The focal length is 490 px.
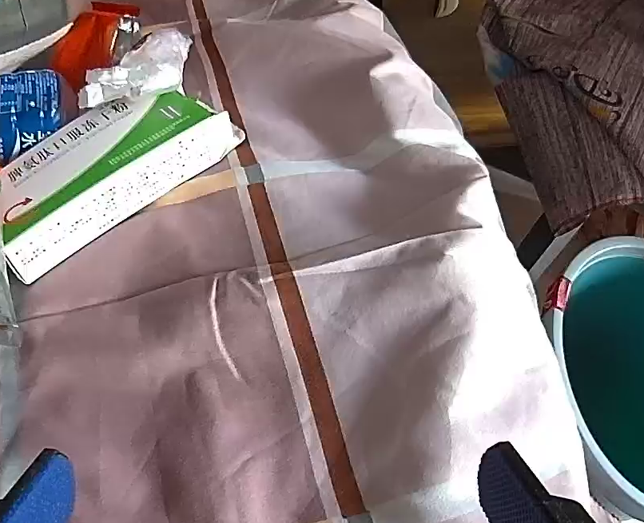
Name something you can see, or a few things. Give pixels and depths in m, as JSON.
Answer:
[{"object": "brown-grey garment", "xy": [628, 40], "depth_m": 0.452}]

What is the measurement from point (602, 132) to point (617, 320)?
18.5cm

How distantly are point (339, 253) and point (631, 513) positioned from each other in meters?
0.259

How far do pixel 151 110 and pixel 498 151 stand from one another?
2.840 ft

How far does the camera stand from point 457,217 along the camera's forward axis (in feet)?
0.829

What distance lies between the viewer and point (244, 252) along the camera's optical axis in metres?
0.259

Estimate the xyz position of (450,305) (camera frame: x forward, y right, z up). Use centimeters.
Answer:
(22.5, 6.0, -2.0)

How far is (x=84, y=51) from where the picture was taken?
33.2 centimetres

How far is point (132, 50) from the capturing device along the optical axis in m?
0.275

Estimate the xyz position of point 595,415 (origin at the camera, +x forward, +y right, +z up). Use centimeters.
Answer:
(49.1, 32.3, -16.9)

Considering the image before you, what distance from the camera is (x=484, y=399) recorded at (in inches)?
8.10

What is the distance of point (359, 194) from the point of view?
286 mm

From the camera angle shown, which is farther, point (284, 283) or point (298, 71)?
point (298, 71)

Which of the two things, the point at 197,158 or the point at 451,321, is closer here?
the point at 451,321

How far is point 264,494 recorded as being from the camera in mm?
187

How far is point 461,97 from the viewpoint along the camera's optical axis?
777 mm

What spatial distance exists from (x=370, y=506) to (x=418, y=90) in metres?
0.262

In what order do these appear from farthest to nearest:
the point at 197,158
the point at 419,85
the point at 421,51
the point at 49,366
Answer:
the point at 421,51, the point at 419,85, the point at 197,158, the point at 49,366
